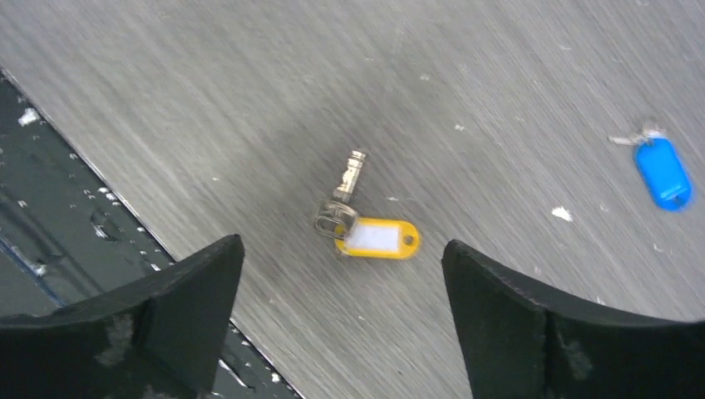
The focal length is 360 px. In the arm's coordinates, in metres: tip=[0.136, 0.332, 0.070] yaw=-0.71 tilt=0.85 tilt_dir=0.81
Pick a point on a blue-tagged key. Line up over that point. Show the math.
Blue-tagged key: at (663, 173)
Where the gripper would land: (336, 233)
Error right in the picture ~ 0.198 m
Error up in the picture ~ 0.034 m
Picture right, in the arm's axes = (cos(yaw), sin(yaw)) = (cos(-0.71), sin(-0.71)) = (0.758, -0.652)
Picture up, in the arm's axes = (-sin(yaw), cos(yaw)) = (0.652, 0.758)
Move = error right * picture right + error up * picture up = 0.198 * (0.758, -0.652) + 0.034 * (0.652, 0.758) = (0.172, -0.103) m
Target = tip + move = (0.136, 0.332) + (0.172, -0.103) = (0.308, 0.229) m
Distance to move = sqrt(0.172**2 + (-0.103)**2) = 0.200 m
Already lined up (within 0.02 m)? 0.200 >= 0.02, so no
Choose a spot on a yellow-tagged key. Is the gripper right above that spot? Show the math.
Yellow-tagged key: at (378, 238)
Where the gripper would land: (336, 233)
Error right in the picture ~ 0.024 m
Error up in the picture ~ -0.003 m
Picture right, in the arm's axes = (cos(yaw), sin(yaw)) = (cos(-0.71), sin(-0.71)) = (0.758, -0.652)
Picture up, in the arm's axes = (-sin(yaw), cos(yaw)) = (0.652, 0.758)
Move = error right * picture right + error up * picture up = 0.024 * (0.758, -0.652) + (-0.003) * (0.652, 0.758) = (0.016, -0.018) m
Target = tip + move = (0.136, 0.332) + (0.016, -0.018) = (0.152, 0.314) m
Distance to move = sqrt(0.016**2 + (-0.018)**2) = 0.024 m
Lined up (within 0.02 m)? 0.024 >= 0.02, so no
